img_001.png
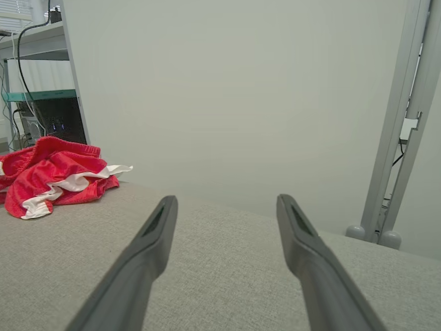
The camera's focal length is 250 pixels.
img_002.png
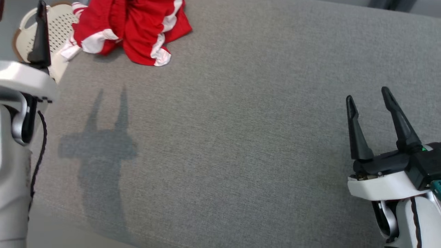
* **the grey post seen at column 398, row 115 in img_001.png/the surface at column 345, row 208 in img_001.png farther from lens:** The surface at column 345, row 208 in img_001.png.
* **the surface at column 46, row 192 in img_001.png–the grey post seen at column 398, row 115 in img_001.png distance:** 25.2 in.
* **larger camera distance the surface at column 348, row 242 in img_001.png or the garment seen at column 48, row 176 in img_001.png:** The garment seen at column 48, row 176 in img_001.png.
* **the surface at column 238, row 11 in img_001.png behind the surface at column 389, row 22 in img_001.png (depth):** 5.1 in.
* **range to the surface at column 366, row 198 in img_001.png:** 21.3 in.
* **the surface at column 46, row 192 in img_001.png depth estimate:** 14.8 in.
